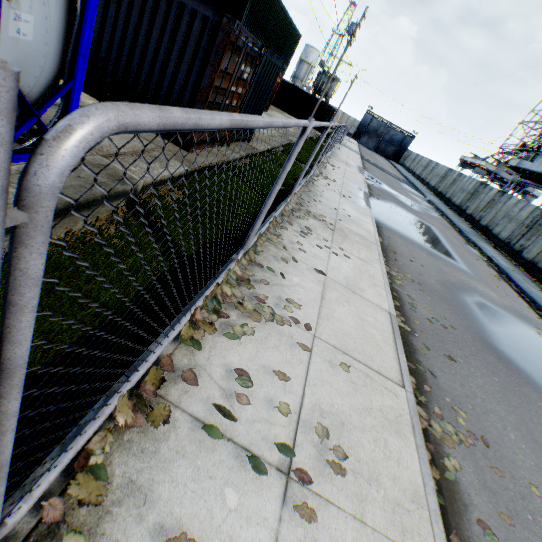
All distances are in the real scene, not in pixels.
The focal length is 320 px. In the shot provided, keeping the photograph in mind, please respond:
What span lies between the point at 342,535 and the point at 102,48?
9.93m

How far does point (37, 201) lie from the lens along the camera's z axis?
58 centimetres

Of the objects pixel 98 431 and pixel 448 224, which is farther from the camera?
pixel 448 224

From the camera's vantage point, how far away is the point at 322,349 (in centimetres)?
408

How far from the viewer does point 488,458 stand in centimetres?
428

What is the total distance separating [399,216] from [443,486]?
1428 centimetres

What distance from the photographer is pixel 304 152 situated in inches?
692

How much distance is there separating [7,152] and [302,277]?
5.02 m

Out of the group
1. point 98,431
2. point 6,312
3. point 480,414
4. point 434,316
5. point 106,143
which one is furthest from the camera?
point 434,316

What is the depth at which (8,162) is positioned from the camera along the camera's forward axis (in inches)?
18.8

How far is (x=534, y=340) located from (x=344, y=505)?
9.82m

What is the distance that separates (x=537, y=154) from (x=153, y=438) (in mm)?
40905

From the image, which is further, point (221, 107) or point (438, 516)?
point (221, 107)

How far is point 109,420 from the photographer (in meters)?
2.26

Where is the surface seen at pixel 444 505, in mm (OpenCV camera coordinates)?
(1723, 2324, 3359)

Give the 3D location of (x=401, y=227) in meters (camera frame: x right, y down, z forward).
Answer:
(5.66, -1.94, 14.03)

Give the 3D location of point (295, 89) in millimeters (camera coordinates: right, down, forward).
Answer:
(2779, -20902, 35858)

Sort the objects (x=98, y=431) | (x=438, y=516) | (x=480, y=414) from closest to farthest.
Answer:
(x=98, y=431) < (x=438, y=516) < (x=480, y=414)

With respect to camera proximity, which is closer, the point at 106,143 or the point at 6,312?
the point at 6,312

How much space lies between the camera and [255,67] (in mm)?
8981

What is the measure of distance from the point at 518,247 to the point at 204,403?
80.4 feet

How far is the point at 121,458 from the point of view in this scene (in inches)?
83.6

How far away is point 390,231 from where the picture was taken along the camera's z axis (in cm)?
1236
